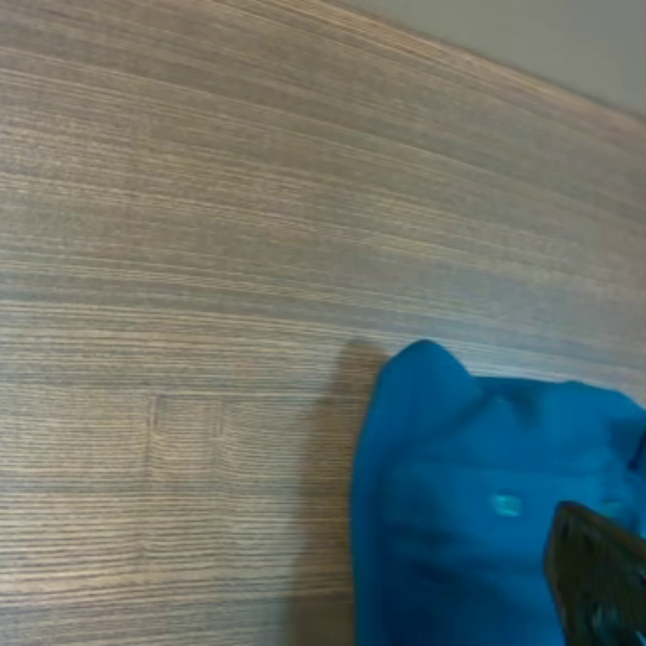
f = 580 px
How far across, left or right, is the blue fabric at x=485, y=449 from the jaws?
Roughly 0.120 m right for the blue fabric at x=485, y=449.
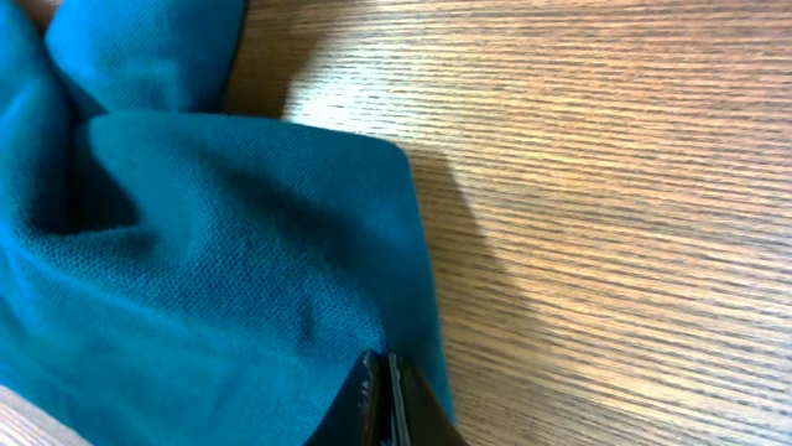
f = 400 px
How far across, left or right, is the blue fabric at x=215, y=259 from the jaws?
Roughly 0.049 m left for the blue fabric at x=215, y=259.
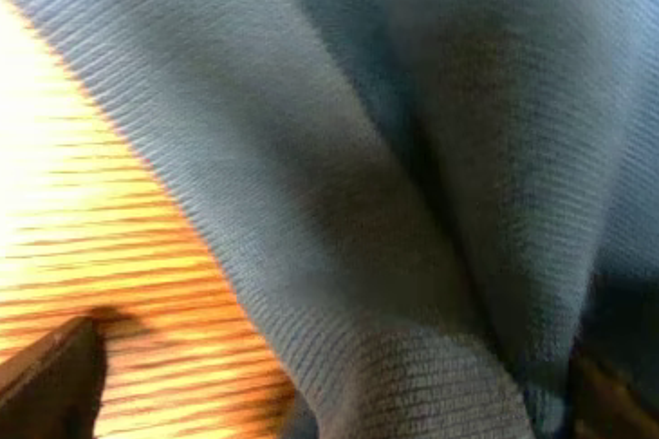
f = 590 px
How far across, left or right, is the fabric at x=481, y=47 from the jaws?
Roughly 0.021 m right for the fabric at x=481, y=47.
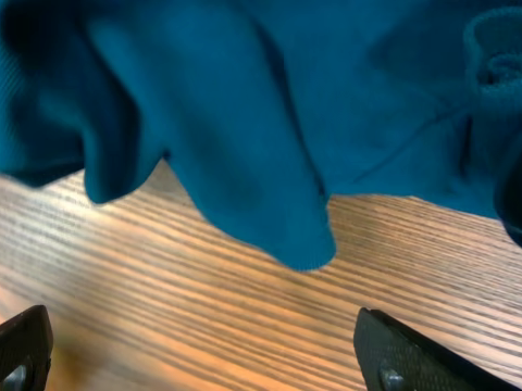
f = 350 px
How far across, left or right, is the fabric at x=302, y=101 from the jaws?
Roughly 0.033 m right for the fabric at x=302, y=101.
